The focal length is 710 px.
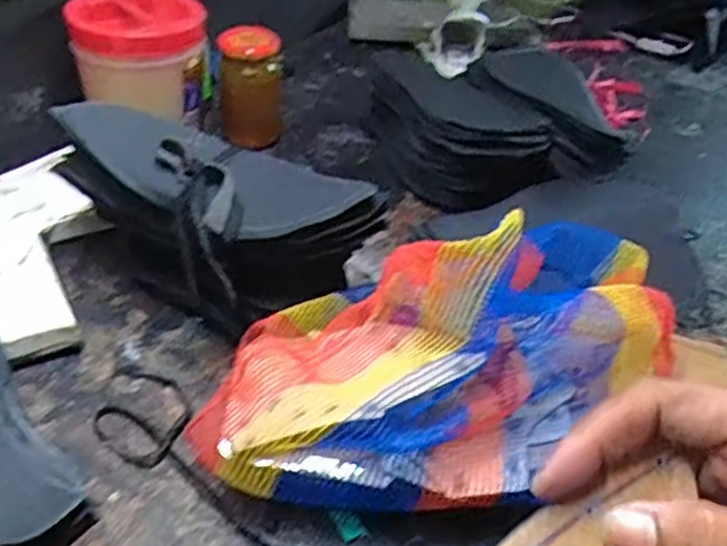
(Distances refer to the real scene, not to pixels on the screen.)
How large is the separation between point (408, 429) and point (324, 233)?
127 mm

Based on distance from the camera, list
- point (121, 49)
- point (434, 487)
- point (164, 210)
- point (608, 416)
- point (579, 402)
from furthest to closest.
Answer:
point (121, 49) > point (164, 210) > point (579, 402) > point (434, 487) > point (608, 416)

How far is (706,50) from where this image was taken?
3.467 feet

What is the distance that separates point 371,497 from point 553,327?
0.143m

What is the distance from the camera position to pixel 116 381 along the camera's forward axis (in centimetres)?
48.1

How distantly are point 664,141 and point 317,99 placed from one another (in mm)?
421

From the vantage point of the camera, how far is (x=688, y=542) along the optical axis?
203 millimetres

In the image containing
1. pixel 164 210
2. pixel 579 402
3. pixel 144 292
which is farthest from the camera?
pixel 144 292

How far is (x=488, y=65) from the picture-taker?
759 millimetres

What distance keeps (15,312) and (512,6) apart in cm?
99.3

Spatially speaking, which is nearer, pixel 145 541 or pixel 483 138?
pixel 145 541

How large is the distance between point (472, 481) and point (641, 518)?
17.4 cm

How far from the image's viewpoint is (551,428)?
16.20 inches

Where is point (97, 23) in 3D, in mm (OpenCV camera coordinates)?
(-238, -223, 639)

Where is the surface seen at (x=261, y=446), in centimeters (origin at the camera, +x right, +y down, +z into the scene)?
(-5.4, 9.3, 38.1)

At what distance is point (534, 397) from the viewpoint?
41.9 centimetres

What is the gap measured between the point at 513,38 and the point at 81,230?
2.299 ft

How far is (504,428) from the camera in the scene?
0.401 meters

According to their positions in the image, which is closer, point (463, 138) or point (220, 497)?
point (220, 497)

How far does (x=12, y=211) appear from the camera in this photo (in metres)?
0.594

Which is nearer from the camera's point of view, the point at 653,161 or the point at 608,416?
the point at 608,416

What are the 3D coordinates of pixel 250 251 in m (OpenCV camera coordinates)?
(-0.071, -0.013, 0.446)

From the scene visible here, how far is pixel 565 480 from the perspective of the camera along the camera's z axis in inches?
8.90
